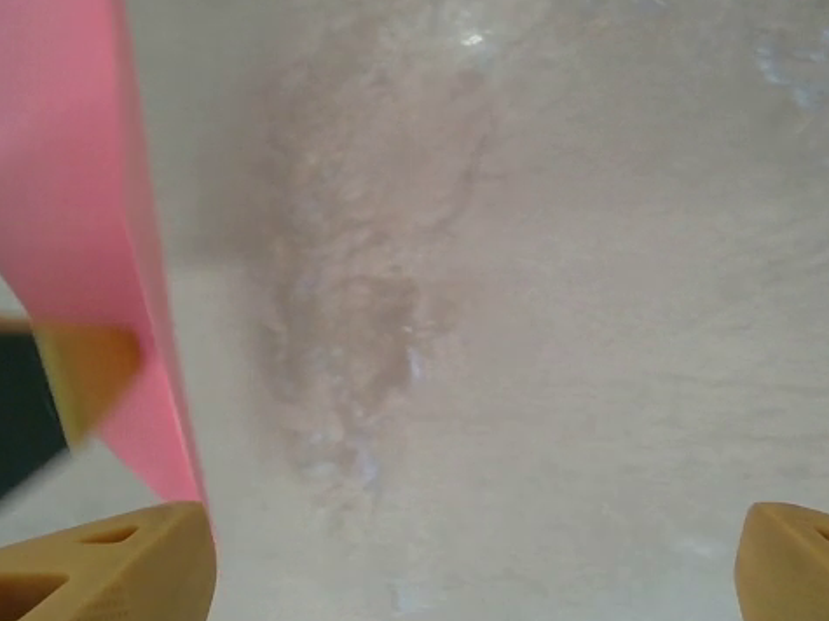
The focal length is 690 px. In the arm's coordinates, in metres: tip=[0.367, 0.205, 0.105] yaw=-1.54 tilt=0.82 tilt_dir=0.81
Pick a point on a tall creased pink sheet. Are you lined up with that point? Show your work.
Tall creased pink sheet: pixel (30, 138)
Going straight down, the gripper lands at: (709, 449)
Offset right in the picture ~ -0.162 m
Offset up in the picture ~ 0.086 m
Picture right, in the arm's axes = (cos(yaw), sin(yaw)) = (cos(-1.54), sin(-1.54)) = (0.031, -1.000)
Picture up, in the arm's axes = (-sin(yaw), cos(yaw)) = (1.000, 0.031)
Move = offset right * picture right + offset up * picture up = -0.162 * (0.031, -1.000) + 0.086 * (1.000, 0.031) = (0.081, 0.165) m
New position = tip + move = (0.367, 0.205) + (0.081, 0.165) = (0.448, 0.370) m
Length of the move = sqrt(0.081**2 + 0.165**2) = 0.184 m
Lined up (within 0.02 m)? 0.184 >= 0.02, so no
